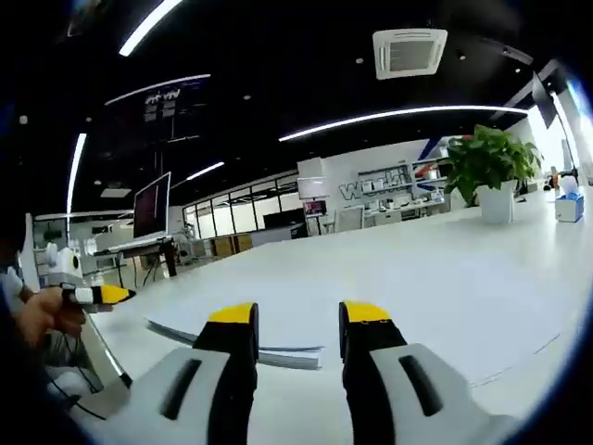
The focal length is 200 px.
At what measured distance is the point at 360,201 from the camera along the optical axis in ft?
16.835

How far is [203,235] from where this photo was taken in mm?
5426

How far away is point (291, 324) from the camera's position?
0.215m

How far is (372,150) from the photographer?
193.10 inches

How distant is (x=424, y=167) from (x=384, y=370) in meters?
5.649

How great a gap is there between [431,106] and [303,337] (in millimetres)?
4468

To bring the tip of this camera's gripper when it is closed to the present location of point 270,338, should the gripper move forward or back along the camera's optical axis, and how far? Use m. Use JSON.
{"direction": "forward", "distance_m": 0.054}

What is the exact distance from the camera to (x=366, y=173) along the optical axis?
196.83 inches

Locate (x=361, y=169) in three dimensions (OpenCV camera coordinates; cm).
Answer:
(178.7, -139.1, 506.4)

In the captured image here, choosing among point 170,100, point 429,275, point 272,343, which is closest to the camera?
point 272,343

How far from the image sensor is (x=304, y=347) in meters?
0.155

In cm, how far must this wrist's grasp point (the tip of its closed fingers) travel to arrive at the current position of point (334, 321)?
10.6

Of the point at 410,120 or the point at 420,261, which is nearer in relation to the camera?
the point at 420,261

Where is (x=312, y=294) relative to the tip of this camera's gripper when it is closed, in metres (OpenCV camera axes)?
(0.015, 0.069, 0.180)

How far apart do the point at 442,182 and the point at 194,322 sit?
564.8 cm

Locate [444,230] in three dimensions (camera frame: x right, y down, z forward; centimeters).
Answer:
(51.0, 3.8, 53.6)

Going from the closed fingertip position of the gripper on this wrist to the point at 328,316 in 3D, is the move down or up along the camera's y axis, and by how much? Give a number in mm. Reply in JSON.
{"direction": "down", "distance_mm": 65}

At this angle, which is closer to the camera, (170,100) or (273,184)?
(170,100)

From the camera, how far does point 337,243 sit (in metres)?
0.800

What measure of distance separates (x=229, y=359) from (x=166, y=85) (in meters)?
1.017

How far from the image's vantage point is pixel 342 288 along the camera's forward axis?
1.008 ft

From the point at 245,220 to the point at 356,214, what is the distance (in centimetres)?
419.2

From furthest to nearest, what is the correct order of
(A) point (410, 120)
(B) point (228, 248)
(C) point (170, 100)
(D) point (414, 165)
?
(B) point (228, 248) > (D) point (414, 165) > (A) point (410, 120) > (C) point (170, 100)

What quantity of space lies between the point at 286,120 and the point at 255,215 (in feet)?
10.621

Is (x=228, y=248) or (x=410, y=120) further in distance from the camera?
(x=228, y=248)

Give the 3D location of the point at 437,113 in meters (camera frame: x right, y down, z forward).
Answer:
(3.379, -2.546, 3.259)

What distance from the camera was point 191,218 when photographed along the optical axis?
17.757 ft
